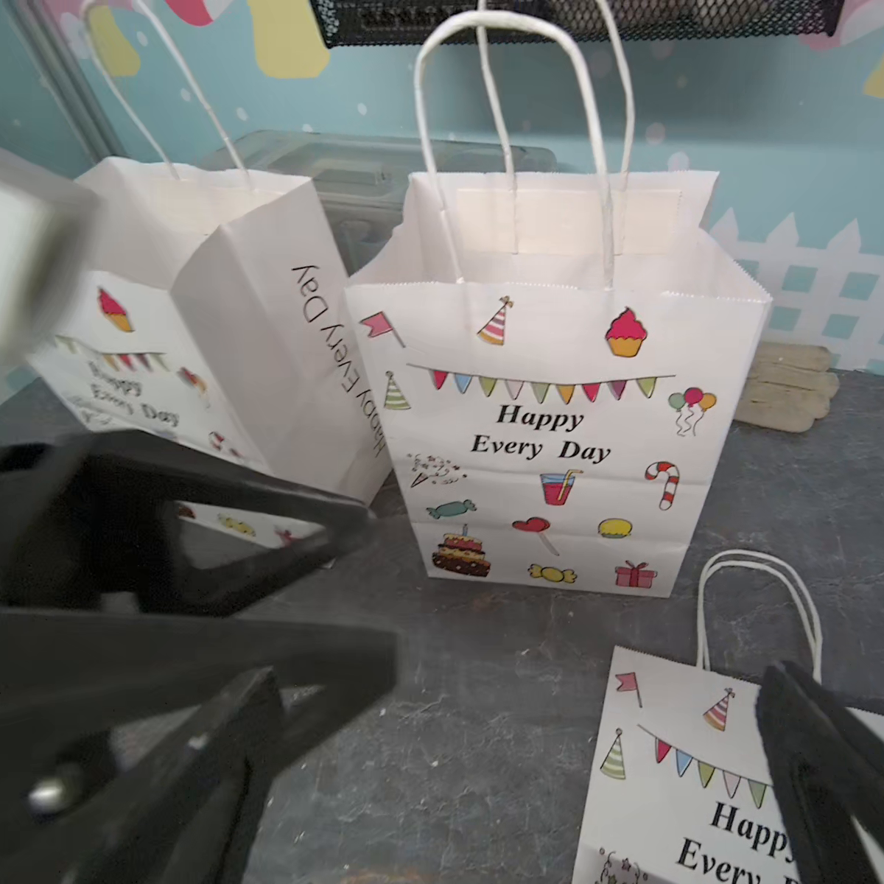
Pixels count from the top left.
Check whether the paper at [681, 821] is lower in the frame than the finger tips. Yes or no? yes
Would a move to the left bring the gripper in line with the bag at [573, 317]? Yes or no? no
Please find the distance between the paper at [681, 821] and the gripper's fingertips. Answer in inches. 11.8 inches
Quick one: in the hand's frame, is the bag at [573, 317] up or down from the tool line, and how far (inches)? up: 0.9 inches
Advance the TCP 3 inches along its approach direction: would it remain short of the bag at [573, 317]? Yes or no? yes
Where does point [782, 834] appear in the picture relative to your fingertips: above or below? below
